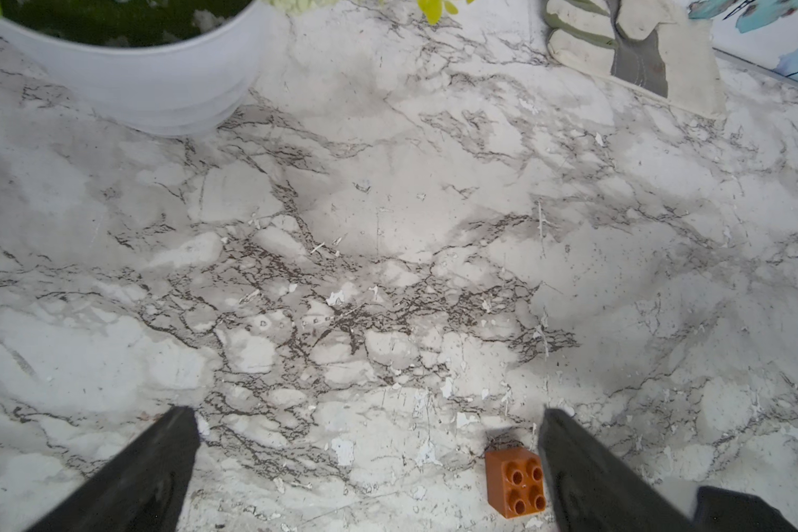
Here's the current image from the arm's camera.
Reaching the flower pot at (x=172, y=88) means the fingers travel 8 centimeters left, 7 centimeters up and 10 centimeters forward.
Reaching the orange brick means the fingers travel 10 centimeters right, 16 centimeters down and 8 centimeters forward.
